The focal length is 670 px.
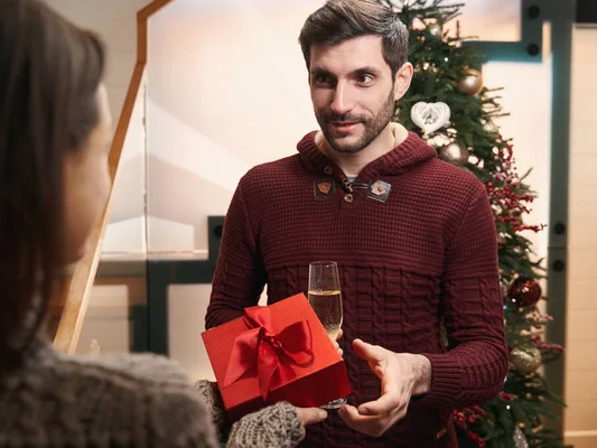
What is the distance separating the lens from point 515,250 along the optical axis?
3.01 m

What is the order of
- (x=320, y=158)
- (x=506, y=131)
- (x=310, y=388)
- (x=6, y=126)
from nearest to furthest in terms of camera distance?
(x=6, y=126) < (x=310, y=388) < (x=320, y=158) < (x=506, y=131)

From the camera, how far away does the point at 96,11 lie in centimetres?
387

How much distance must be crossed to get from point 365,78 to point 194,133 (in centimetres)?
231

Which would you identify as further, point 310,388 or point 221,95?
point 221,95

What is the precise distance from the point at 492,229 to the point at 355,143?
1.22 feet

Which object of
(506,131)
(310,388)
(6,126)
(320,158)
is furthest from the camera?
(506,131)

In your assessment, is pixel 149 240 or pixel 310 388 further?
pixel 149 240

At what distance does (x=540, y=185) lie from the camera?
12.2 ft

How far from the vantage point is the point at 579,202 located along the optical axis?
12.6 ft

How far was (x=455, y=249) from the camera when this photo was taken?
151 centimetres

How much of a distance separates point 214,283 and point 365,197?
432mm

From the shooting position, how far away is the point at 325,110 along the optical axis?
1556 millimetres

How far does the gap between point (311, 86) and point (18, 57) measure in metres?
1.08

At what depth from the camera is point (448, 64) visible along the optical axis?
278cm

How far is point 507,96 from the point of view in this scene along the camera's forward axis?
3.69m

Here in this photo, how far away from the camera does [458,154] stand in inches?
105

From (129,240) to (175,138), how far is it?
0.71 meters

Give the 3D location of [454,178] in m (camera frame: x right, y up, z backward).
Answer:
(0.37, 0.11, -1.58)

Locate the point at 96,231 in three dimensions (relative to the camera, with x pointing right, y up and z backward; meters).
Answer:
(-0.72, -0.03, -2.39)

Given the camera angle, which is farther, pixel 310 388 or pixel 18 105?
pixel 310 388

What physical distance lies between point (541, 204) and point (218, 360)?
2.87 metres

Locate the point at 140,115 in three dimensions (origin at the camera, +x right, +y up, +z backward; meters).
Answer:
(-0.82, 0.56, -3.49)
